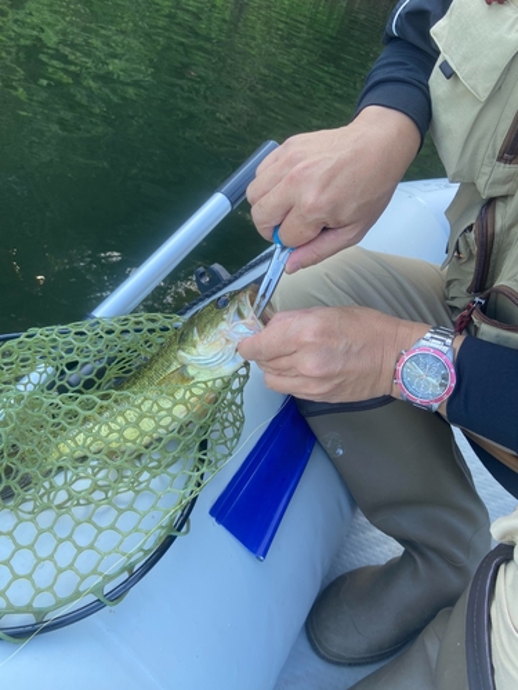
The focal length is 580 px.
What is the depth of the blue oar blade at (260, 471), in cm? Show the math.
Endpoints: (309, 426), (233, 536)
Physical size ≈ 12.1 cm
Size in the image = sqrt((309 - 233)^2 + (536 - 426)^2) = 134 px
Distance from the camera = focal length * physical size / size in the image = 580 * 12.1 / 134 = 52.4 cm
